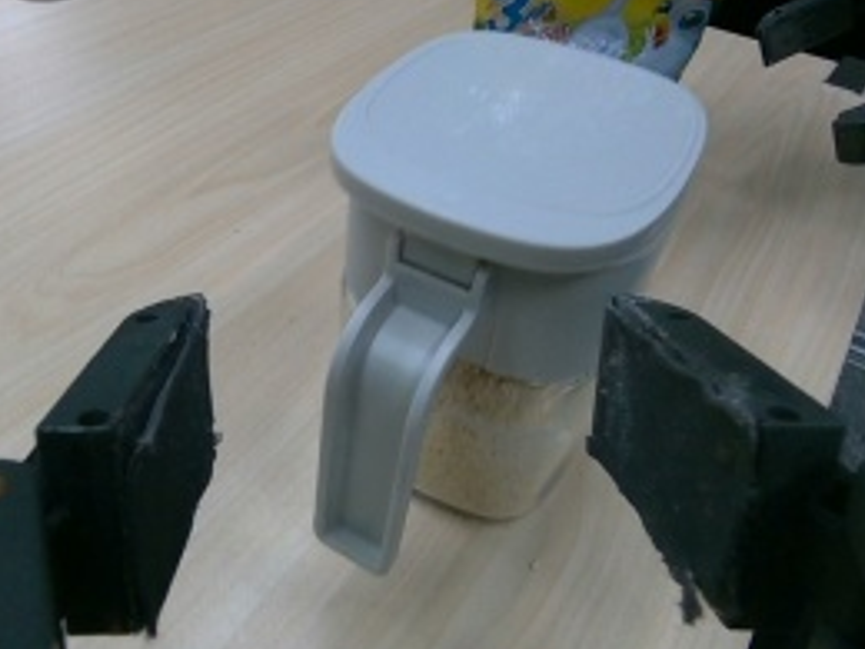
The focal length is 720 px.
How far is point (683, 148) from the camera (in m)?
0.16
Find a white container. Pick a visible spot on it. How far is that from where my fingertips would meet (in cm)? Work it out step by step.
Where the fingertips would meet: at (411, 341), depth ~ 11.4 cm
White container: at (517, 144), depth ~ 15.4 cm
Ahead = object depth - fingertip depth = 15.4 - 11.4 = 4.0 cm
Right of the fingertips ~ 2.6 cm
Down from the fingertips ~ -3.9 cm
Distance = sqrt(ahead**2 + right**2 + down**2) = sqrt(4.0**2 + 2.6**2 + (-3.9)**2) = 6.2 cm
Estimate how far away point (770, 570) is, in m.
0.07
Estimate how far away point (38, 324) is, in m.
0.26
